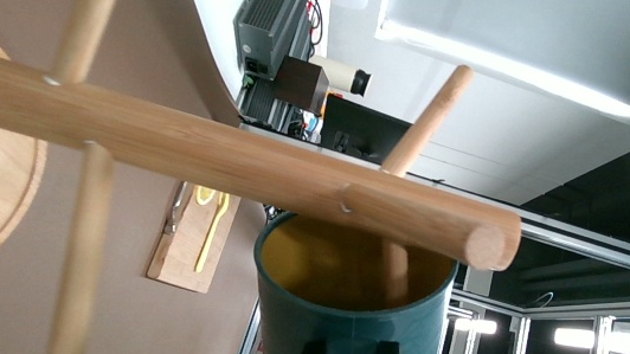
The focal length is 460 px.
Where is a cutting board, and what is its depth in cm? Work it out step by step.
Pixel: (178, 251)
Endpoints: (175, 286), (205, 204)
Apparent span = sqrt((205 - 175)**2 + (286 - 204)**2) = 87 px
Actual span ~ 13.3 cm
Depth = focal length * actual span / apparent span = 460 * 13.3 / 87 = 70.3 cm
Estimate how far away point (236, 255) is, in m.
1.204
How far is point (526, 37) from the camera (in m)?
3.001
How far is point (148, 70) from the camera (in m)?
0.459
